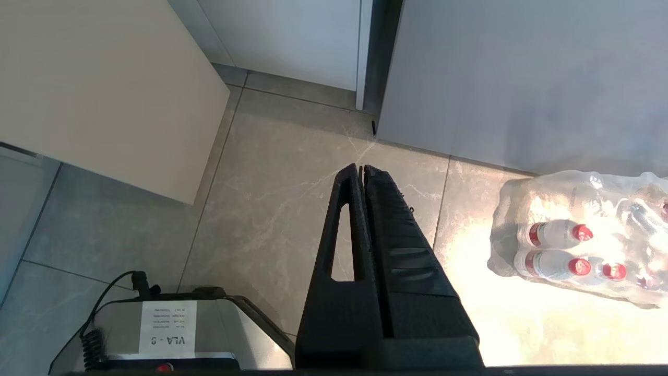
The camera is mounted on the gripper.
Which one's further back, pixel column 149, row 22 or pixel column 79, row 317?
Answer:
Pixel column 79, row 317.
Is pixel column 651, row 107 nearer the camera than pixel column 2, row 162 is? Answer yes or no.
Answer:
Yes.
How far does pixel column 39, row 251 lie from the point of view of this shot?
Answer:
Approximately 0.841 m.
Guess how far pixel column 440, row 190 is from the lens.
Answer:
Approximately 0.825 m.
Pixel column 380, row 100 — depth?
Answer:
Approximately 0.690 m.
What's the 3D distance pixel column 651, row 107 to pixel column 2, row 162?
Answer:
Approximately 1.188 m.
